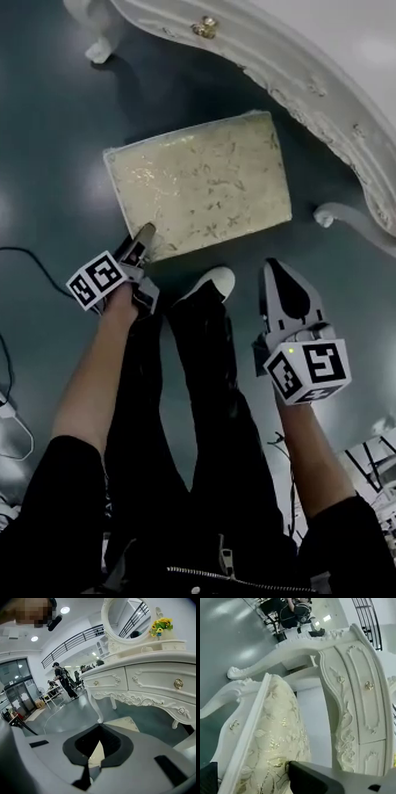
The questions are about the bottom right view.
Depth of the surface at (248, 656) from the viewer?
Approximately 90.8 centimeters.

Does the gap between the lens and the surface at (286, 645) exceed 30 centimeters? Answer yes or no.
Yes.

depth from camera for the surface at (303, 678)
About 83.0 centimeters.

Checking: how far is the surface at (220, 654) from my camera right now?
Maybe 54.2 centimeters.

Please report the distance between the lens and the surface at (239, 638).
Its depth is about 84.6 centimeters.

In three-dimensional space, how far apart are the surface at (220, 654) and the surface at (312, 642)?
They're about 59.3 centimeters apart.

